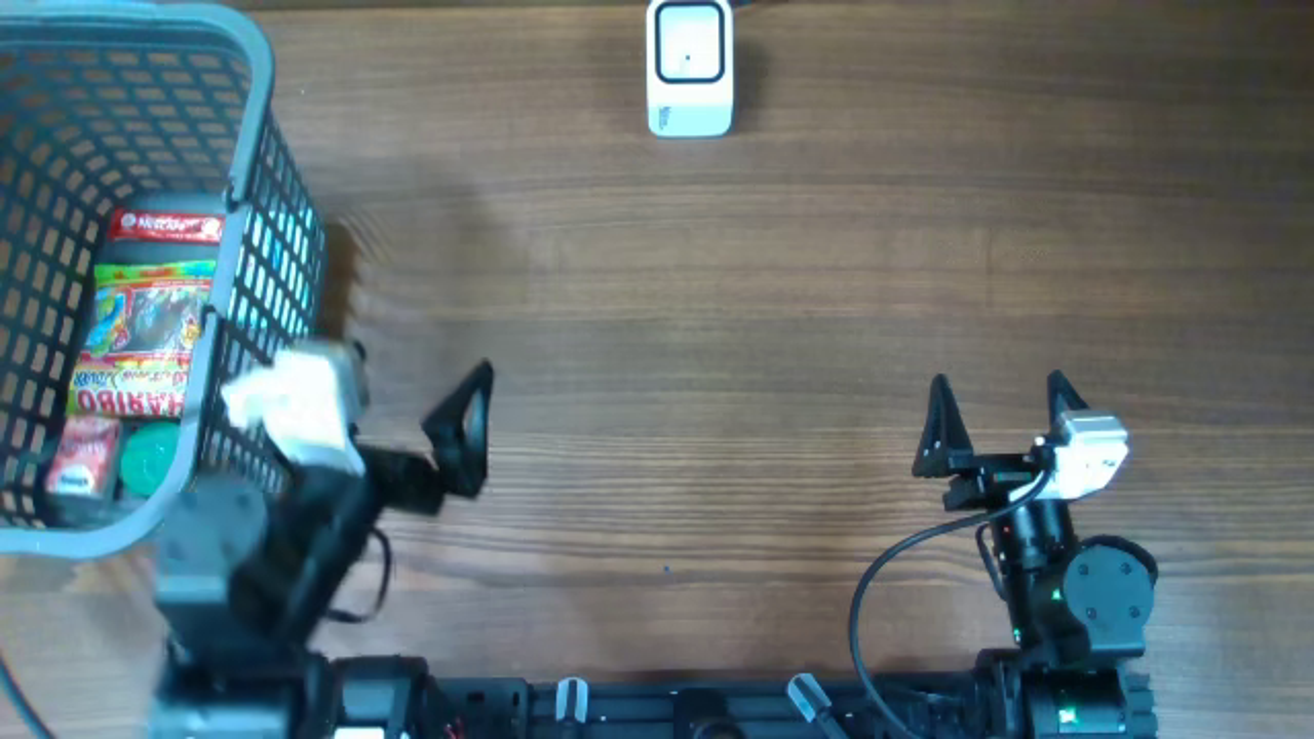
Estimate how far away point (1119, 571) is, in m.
0.590
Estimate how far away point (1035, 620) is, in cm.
65.5
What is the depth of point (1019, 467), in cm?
67.9
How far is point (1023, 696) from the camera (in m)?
0.638
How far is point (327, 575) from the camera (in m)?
0.530
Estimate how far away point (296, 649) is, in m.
0.495
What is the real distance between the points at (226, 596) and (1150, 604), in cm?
52.9
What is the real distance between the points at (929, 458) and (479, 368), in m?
0.352
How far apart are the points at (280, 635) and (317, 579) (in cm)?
5.1
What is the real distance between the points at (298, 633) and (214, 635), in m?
0.055
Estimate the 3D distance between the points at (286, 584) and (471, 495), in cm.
13.4
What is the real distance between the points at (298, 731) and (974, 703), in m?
0.482
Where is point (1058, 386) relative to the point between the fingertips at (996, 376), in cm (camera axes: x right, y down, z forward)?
4.9, 0.8, -0.1
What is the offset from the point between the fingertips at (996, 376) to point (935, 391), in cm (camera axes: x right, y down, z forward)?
-5.2, 1.1, -0.9
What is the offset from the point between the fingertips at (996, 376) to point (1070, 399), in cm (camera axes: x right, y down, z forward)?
5.2, 1.7, -1.6
